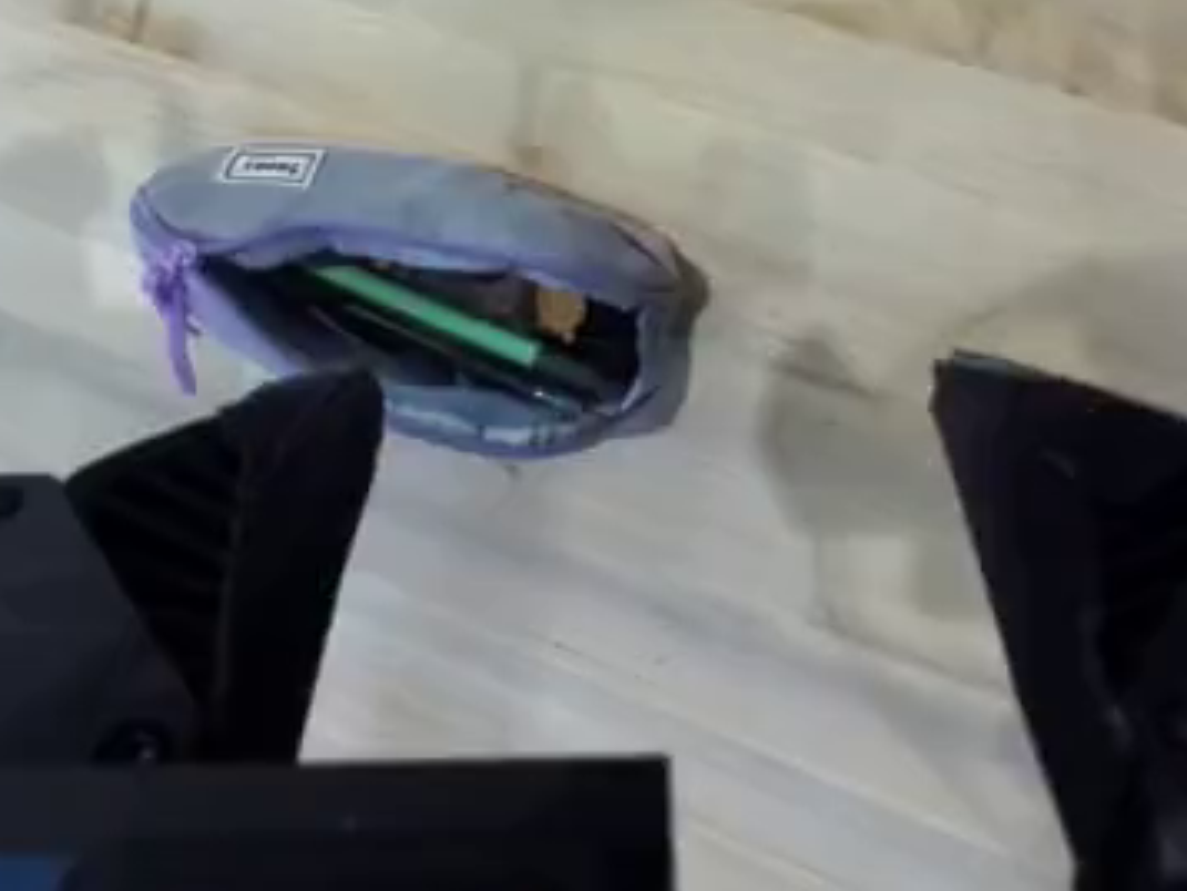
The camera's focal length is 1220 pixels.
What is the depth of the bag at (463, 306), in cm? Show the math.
True span ≈ 21.5 cm
Opposite edges: (137, 237), (690, 354)
Span in the image = √((690 - 137)² + (354 - 237)²) = 565 px
Distance = focal length × true span / span in the image = 1220 × 21.5 / 565 = 46.4 cm
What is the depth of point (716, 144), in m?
0.490
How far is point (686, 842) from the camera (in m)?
0.489
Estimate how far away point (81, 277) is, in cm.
56.2
